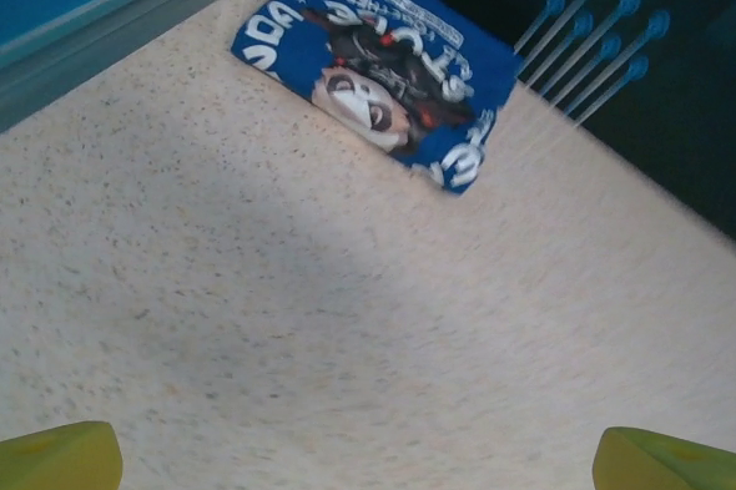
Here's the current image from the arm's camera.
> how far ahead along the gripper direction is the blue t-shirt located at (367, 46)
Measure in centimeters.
Roughly 39.6 centimeters
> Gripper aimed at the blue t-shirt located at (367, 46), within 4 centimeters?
Nope
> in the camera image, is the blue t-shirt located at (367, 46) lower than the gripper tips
Nope
